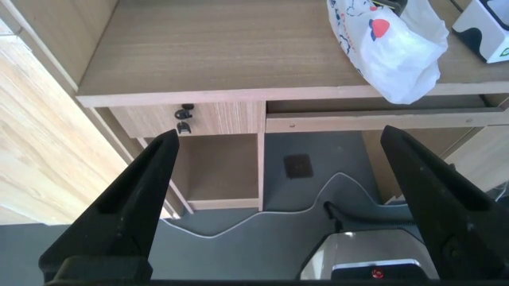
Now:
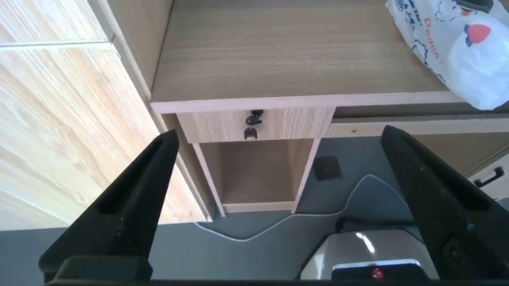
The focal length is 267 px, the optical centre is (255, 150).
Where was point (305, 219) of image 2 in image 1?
[272, 217]
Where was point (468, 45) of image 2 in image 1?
[373, 39]
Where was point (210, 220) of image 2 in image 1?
[177, 217]
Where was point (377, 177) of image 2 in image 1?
[347, 175]
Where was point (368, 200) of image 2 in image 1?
[337, 198]
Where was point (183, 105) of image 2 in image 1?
[109, 99]
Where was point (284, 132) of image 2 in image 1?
[221, 127]
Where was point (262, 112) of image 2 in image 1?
[193, 106]
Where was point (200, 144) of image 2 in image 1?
[145, 139]
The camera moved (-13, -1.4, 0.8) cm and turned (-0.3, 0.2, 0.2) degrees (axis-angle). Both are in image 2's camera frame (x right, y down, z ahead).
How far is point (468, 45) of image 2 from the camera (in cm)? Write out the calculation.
Match in image 1: (373, 39)
Lens distortion: small
Corrected for the turn = (373, 39) rotated by (0.3, -0.2, -0.2) degrees = (372, 37)
Shift in x = 372 − 468 = -96 px
Pixels from centre = 372 − 255 = 117 px
Depth = (focal length × move right − pixels from centre × move ahead) / shift = (267 × (-13) − 117 × 0.8) / (-96) = (-3471 − 93.6) / (-96) = -3564.6 / (-96) = 37.1 cm
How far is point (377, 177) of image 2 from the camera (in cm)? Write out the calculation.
Match in image 1: (347, 175)
Lens distortion: small
Corrected for the turn = (347, 175) rotated by (0.3, -0.2, -0.2) degrees = (346, 173)
Shift in x = 346 − 377 = -31 px
Pixels from centre = 346 − 255 = 91 px
Depth = (focal length × move right − pixels from centre × move ahead) / shift = (267 × (-13) − 91 × 0.8) / (-31) = (-3471 − 72.8) / (-31) = -3543.8 / (-31) = 114.3 cm
